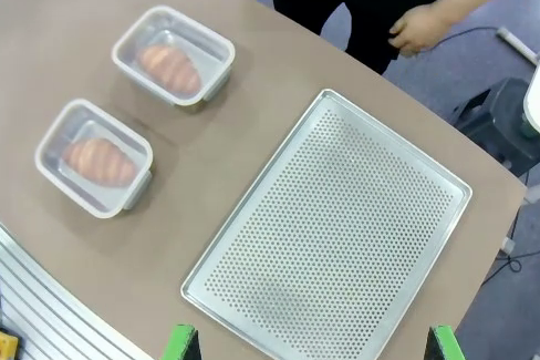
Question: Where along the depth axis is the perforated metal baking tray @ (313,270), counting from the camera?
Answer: 605 millimetres.

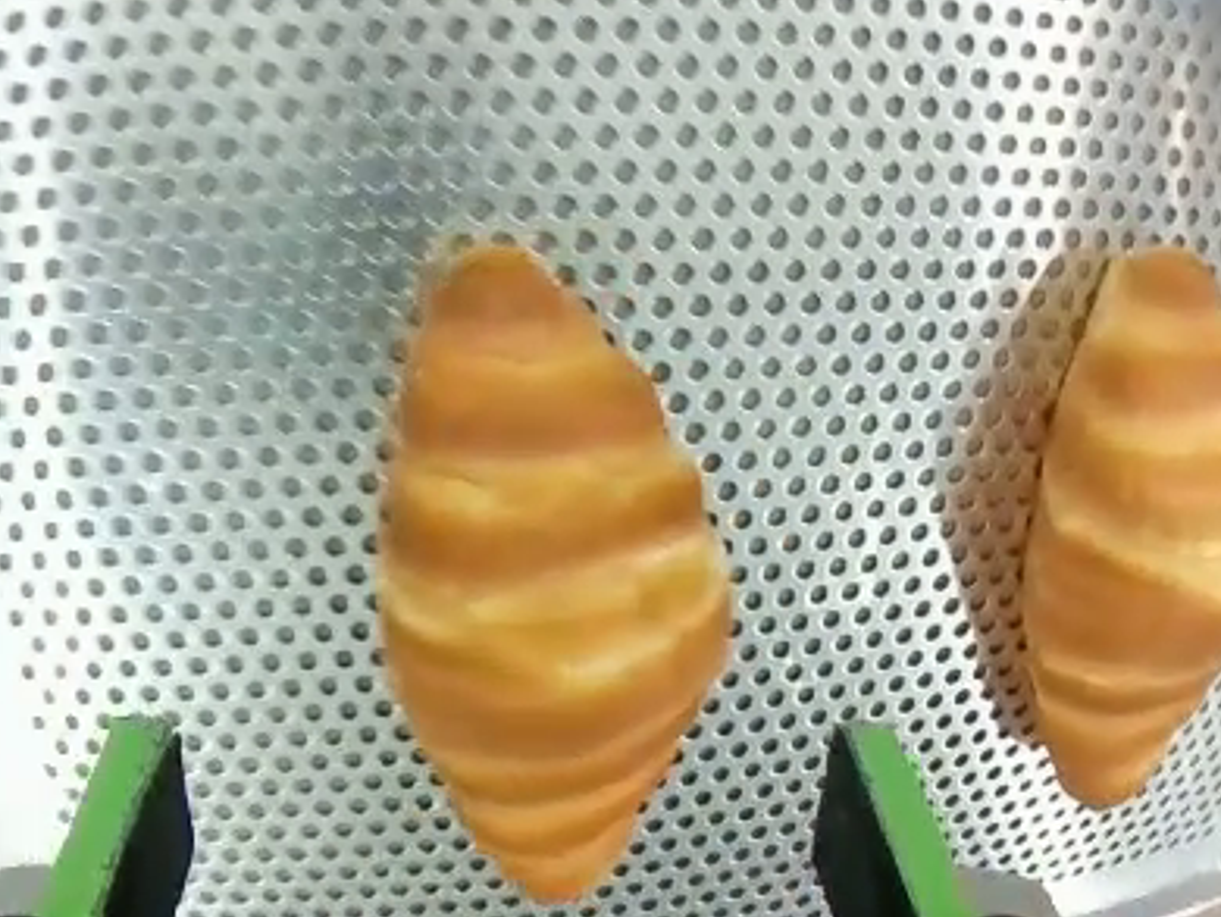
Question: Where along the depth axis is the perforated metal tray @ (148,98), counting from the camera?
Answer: 201 millimetres.

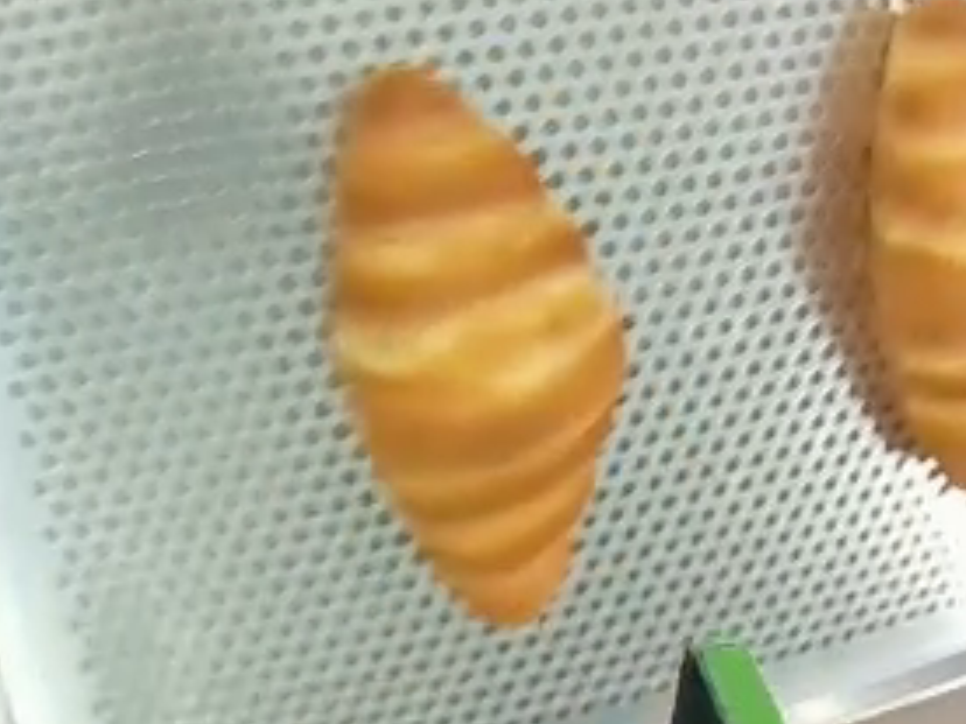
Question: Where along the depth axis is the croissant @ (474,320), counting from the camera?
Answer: 281 millimetres.

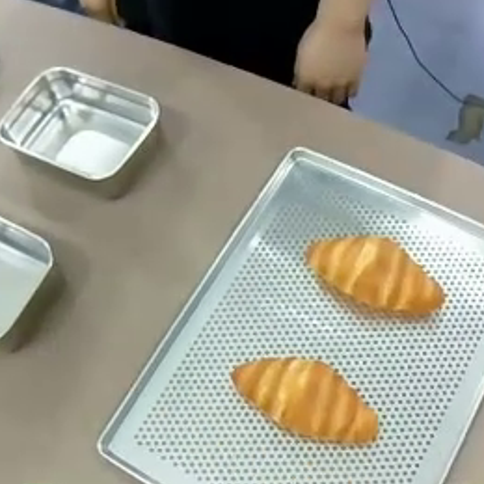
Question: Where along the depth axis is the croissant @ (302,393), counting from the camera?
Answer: 601 millimetres.

